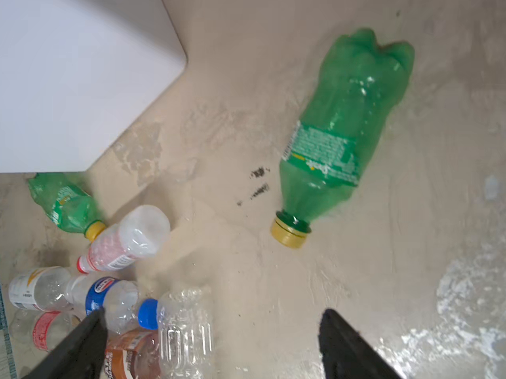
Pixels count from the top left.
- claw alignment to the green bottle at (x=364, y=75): Right: 0.106 metres and up: 0.064 metres.
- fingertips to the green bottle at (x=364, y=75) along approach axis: 0.132 metres.
